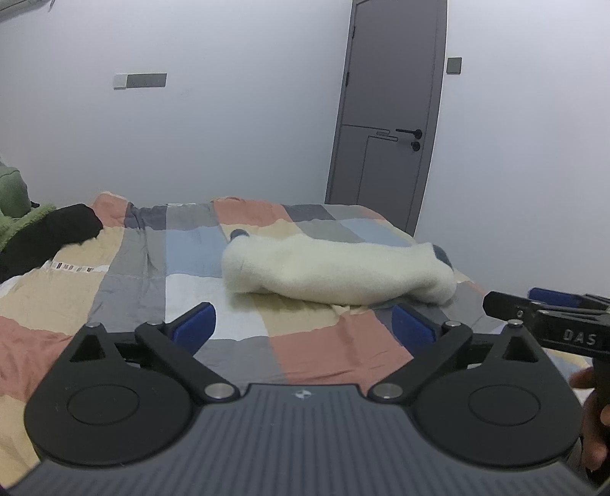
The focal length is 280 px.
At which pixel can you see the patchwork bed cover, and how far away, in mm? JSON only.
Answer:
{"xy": [323, 350], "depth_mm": 443}

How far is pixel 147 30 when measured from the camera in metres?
1.17

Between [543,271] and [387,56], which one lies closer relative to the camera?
[543,271]

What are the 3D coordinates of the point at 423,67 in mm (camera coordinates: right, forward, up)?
(666, 1311, 1011)

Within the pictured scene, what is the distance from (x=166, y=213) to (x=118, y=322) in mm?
569

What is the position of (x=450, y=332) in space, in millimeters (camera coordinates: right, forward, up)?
(51, 89, -31)

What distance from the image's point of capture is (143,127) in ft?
4.84

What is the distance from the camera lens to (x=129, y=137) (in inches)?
57.76

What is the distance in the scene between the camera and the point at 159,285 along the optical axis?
542 mm

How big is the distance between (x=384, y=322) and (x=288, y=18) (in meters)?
1.95

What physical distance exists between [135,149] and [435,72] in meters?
1.84

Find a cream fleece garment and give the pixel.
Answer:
(335, 270)

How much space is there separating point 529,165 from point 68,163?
8.338 feet

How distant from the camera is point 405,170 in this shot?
5.254 ft

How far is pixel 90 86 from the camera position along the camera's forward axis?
121.2 centimetres

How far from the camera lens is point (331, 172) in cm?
223.1

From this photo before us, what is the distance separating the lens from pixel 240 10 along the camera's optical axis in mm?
1333

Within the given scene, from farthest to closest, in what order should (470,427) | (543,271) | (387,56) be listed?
(387,56) → (543,271) → (470,427)

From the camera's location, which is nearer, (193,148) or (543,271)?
(543,271)

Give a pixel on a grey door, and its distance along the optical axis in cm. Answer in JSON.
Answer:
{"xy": [388, 126], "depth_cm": 167.4}
